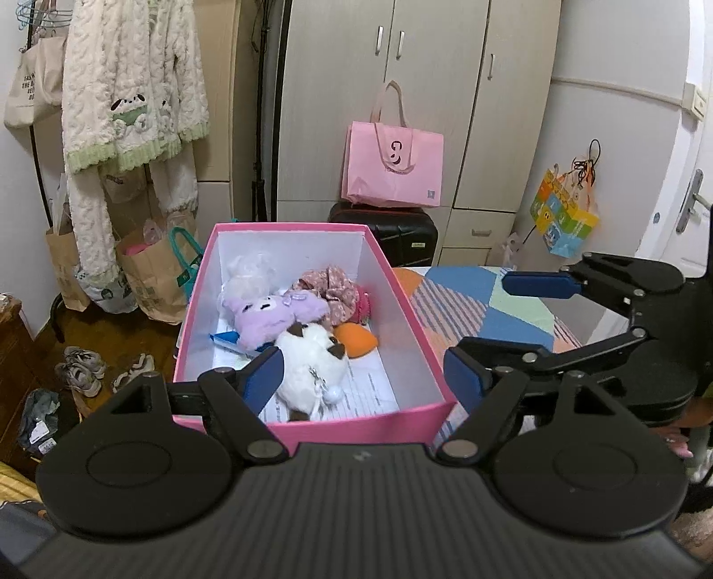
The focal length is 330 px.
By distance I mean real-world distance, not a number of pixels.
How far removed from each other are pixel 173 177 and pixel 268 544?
1230mm

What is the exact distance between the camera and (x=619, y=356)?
0.114 m

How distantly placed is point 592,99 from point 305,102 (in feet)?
3.327

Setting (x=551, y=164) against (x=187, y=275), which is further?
(x=551, y=164)

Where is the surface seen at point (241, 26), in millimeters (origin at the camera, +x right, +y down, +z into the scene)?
(-416, -867, 869)

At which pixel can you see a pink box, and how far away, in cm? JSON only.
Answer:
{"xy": [406, 313], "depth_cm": 31.3}

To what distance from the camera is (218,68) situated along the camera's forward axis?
2.985 ft

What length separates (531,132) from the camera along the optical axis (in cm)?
113.9

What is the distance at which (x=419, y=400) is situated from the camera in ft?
0.921

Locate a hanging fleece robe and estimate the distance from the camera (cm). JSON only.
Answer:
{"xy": [129, 89], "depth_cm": 57.1}

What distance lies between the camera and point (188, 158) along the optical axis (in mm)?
1030

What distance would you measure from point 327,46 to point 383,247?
675 mm

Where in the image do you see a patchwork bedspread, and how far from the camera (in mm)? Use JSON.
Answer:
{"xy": [481, 298], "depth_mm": 524}

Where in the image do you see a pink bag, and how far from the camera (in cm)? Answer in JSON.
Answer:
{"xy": [392, 164], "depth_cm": 101.6}

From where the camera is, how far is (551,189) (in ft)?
3.291

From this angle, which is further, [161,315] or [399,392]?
[161,315]

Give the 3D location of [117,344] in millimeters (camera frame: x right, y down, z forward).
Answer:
(-978, 286, 1058)

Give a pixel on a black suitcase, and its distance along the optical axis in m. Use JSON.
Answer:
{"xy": [401, 232], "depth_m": 1.036}

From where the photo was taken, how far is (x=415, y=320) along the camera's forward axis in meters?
0.296

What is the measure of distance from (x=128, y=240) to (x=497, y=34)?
4.932ft

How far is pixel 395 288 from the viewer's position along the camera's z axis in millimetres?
342

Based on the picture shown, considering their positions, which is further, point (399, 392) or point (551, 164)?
point (551, 164)

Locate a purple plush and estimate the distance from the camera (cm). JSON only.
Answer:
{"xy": [276, 314], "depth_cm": 31.6}
